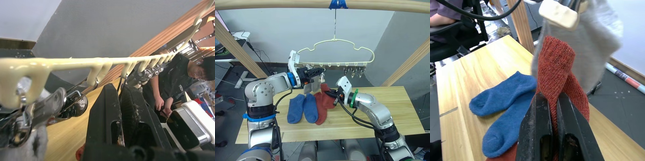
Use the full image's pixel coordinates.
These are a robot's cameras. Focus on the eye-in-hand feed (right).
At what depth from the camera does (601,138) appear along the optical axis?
0.219m

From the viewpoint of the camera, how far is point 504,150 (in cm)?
20.7

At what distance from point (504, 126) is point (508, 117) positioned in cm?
2.0

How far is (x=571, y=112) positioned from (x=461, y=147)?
0.274 m

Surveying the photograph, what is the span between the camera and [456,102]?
33.4cm

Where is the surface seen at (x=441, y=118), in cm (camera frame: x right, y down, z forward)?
(-23.0, 9.3, 31.1)

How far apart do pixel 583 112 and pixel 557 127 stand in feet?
0.106

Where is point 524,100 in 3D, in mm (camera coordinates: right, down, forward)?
(-29, 46, 283)

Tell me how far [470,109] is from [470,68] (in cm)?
19.0

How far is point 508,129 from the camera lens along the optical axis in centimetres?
24.0

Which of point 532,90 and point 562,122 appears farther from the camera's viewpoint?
point 532,90

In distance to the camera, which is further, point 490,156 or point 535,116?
point 490,156

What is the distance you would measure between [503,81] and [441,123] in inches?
6.71

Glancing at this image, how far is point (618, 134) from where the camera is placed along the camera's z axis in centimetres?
22.0

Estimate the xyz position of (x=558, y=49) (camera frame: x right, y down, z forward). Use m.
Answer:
(0.012, -0.017, 0.076)

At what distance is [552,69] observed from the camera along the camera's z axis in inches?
3.02

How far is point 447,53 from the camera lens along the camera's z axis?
1.052m

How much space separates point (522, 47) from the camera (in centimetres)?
45.0

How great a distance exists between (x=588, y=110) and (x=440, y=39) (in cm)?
122.5

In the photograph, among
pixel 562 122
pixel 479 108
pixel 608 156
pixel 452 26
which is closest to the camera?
pixel 562 122

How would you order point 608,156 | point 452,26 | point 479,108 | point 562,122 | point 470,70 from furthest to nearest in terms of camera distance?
1. point 452,26
2. point 470,70
3. point 479,108
4. point 608,156
5. point 562,122

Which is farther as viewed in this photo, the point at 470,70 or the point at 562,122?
the point at 470,70

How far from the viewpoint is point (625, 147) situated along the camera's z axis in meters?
0.207
